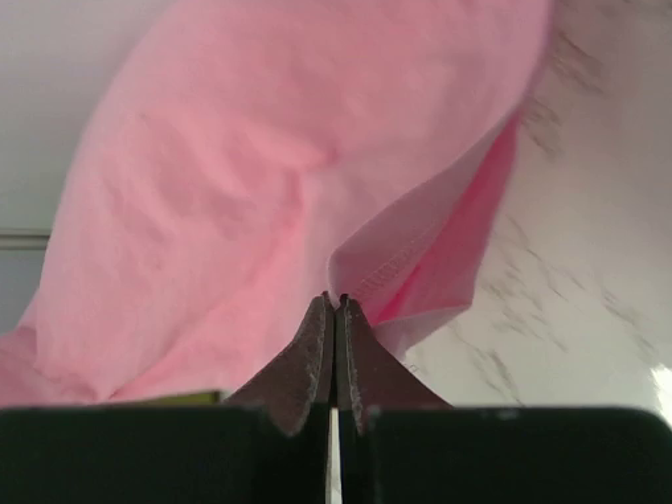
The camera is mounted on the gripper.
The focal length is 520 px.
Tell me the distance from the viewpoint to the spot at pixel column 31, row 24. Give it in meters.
About 0.357 m from the camera.
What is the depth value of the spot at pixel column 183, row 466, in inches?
The camera is 1.3 in from the spot at pixel column 183, row 466.
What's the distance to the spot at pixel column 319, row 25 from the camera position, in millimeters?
Estimated at 307 mm.
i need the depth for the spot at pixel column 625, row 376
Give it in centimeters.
Roughly 31.3 cm from the viewpoint.
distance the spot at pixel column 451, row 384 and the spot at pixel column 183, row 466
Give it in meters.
Around 0.413 m.
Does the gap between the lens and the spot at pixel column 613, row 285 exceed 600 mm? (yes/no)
no
